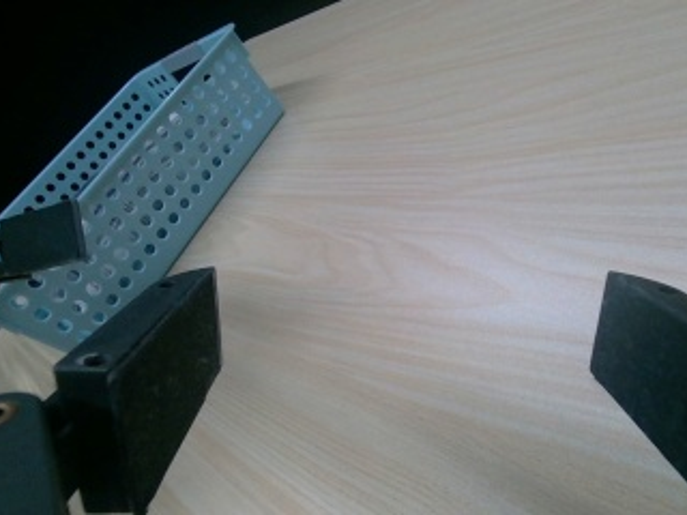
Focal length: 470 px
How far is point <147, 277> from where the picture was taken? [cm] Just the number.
35.6
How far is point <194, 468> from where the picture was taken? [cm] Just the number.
22.3
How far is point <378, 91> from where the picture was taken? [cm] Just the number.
35.5
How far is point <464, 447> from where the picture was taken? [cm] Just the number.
15.4
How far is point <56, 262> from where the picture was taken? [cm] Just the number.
19.4
